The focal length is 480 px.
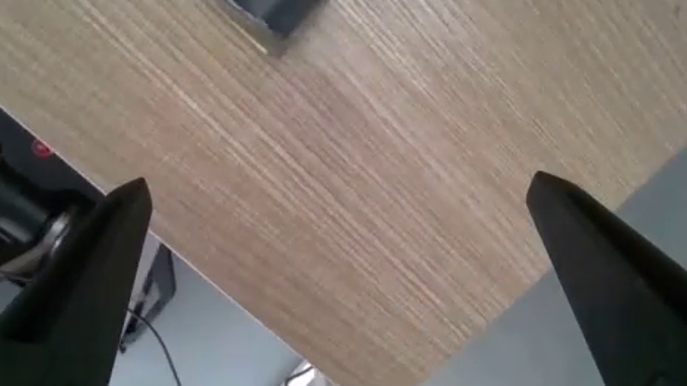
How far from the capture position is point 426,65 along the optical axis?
24.9 cm

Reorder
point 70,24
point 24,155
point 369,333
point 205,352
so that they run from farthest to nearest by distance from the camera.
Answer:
point 205,352 → point 24,155 → point 369,333 → point 70,24

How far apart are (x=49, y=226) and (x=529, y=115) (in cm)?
76.3

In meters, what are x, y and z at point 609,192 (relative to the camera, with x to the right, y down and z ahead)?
(0.148, 0.000, 0.283)

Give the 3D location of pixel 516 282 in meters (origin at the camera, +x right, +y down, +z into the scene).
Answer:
(0.099, 0.052, 0.284)

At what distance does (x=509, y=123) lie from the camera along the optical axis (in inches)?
10.33

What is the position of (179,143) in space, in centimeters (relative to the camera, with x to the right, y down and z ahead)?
(-8.2, -2.5, 23.5)

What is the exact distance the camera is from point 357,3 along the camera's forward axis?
237 mm

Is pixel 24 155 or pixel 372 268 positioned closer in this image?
pixel 372 268

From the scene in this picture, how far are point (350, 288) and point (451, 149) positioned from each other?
9.2 cm

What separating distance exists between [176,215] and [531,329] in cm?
112.8

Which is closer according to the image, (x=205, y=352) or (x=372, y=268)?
(x=372, y=268)

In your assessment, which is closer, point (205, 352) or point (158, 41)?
point (158, 41)

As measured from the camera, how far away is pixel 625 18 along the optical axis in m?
0.26

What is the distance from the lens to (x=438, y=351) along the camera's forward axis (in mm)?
286

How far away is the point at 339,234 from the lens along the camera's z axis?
26.0 centimetres

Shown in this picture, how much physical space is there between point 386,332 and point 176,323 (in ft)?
2.91

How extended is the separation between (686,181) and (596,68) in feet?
3.55

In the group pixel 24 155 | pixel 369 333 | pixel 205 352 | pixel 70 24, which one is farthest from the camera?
pixel 205 352

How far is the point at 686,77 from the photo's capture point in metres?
0.28

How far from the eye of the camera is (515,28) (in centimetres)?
25.3

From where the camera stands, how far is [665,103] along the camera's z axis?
0.28m

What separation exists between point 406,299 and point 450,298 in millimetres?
26
